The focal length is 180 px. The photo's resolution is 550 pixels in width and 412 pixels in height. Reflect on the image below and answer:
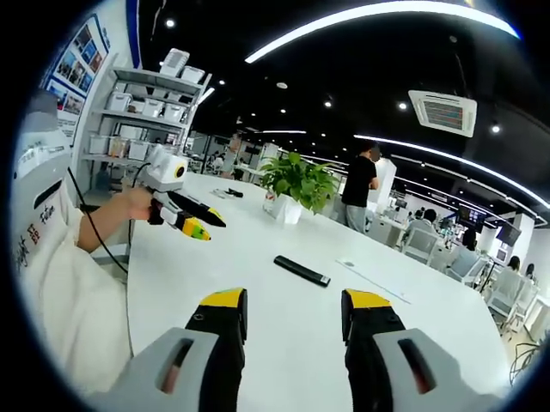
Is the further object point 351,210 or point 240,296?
point 351,210

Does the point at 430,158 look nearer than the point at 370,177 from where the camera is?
No

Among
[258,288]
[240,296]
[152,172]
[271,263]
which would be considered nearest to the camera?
[240,296]

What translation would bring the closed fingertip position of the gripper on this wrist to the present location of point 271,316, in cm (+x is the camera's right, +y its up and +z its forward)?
(-4.2, -11.8, 13.2)

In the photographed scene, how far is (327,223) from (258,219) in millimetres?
533

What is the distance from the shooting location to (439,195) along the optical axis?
14.651ft

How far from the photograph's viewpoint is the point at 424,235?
200.3cm

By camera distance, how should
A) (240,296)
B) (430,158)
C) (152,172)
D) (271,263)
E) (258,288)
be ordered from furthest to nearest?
(430,158) > (271,263) > (258,288) > (152,172) > (240,296)

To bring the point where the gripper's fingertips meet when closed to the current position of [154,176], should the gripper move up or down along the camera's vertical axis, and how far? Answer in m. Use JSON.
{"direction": "up", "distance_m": 0.116}

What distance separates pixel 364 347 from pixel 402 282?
622mm

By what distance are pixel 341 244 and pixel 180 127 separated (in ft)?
7.548

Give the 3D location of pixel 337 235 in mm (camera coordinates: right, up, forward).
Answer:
(249, -131, 919)

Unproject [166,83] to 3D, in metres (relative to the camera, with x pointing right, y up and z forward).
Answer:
(-1.708, 1.758, 1.586)

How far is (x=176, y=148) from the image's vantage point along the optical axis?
6.315 feet

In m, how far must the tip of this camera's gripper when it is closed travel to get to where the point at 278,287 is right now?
0.245

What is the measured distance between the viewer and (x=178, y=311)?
19.5cm

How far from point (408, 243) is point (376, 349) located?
2.732 meters

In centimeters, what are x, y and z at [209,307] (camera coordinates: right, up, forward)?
(-4.4, -5.3, 8.1)

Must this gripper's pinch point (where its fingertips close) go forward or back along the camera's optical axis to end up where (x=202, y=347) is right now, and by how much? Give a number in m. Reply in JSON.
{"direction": "back", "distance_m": 0.077}

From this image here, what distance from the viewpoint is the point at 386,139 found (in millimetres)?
3812

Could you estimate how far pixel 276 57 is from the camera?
2.233m

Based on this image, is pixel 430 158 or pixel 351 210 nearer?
pixel 351 210

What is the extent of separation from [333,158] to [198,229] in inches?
210.22

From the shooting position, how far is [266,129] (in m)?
5.102

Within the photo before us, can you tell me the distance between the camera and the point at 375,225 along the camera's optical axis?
128.66 inches

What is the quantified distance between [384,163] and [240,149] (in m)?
4.296

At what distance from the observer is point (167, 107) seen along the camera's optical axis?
5.446 ft
